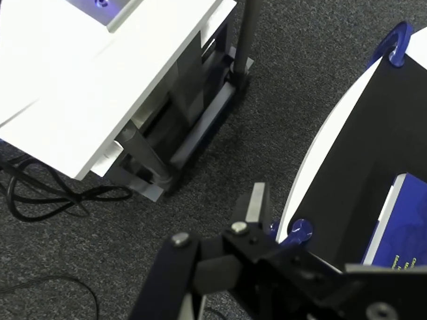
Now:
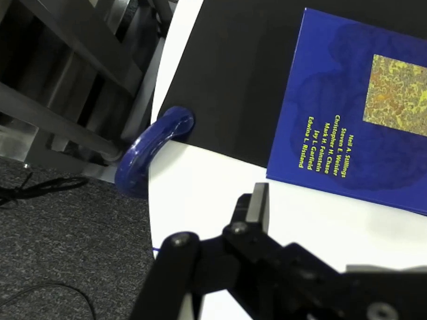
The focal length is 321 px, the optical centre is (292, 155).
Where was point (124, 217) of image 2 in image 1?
[148, 231]
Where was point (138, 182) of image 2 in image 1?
hidden
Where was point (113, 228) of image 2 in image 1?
[136, 238]
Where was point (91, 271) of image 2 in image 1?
[106, 274]
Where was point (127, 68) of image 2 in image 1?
[197, 106]
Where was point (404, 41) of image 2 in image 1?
out of view
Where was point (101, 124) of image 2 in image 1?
[156, 144]
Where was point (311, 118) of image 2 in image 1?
[397, 256]
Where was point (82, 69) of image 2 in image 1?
[159, 98]
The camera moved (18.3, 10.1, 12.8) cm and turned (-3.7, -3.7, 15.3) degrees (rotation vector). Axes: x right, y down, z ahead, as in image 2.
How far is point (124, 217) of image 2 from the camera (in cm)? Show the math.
Match in image 1: (148, 231)
Lens distortion: small
With the camera's turn undone = (148, 231) rotated by (3.7, 3.7, -15.3) degrees = (195, 239)
Disparity in x = 195 - 124 = 71 px
Pixels from centre = 195 - 292 = -97 px
Depth = (focal length * move right - pixels from centre * move ahead) / disparity = (321 * 18.3 - (-97) * 12.8) / 71 = (5874.3 - (-1241.6)) / 71 = 7115.9 / 71 = 100.2 cm
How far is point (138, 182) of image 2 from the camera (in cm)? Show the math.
Match in image 1: hidden, so can't triangulate
Estimated depth ~ 31.4 cm
